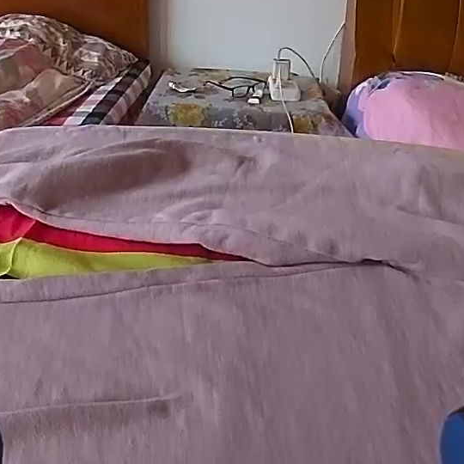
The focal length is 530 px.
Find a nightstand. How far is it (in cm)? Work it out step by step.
Pixel: (198, 98)
Endpoints: (150, 95), (328, 104)
Span in pixels = sqrt((328 - 150)^2 + (104 - 95)^2) = 178 px
True span: about 47.5 cm
Depth = focal length * true span / span in pixels = 530 * 47.5 / 178 = 141.4 cm
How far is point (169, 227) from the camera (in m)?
0.39
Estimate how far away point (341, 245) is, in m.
0.37
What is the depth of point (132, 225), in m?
0.40
